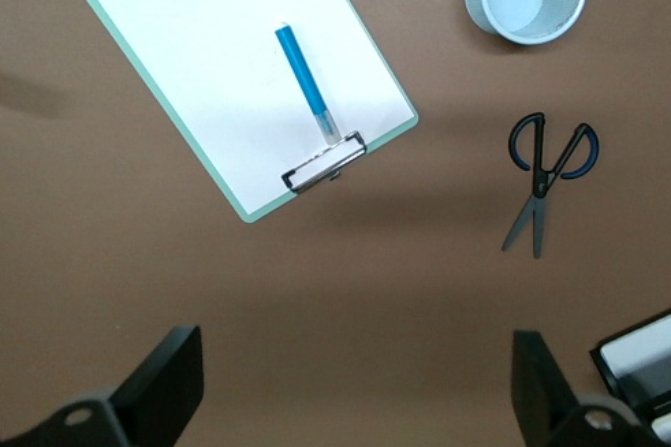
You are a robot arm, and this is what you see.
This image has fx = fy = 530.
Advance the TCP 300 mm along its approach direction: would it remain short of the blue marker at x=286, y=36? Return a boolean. true
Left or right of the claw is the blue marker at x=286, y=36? left
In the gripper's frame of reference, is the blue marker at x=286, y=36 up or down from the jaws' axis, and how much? 131 mm up
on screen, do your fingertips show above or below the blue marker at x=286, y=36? below
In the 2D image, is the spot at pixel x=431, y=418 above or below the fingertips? below
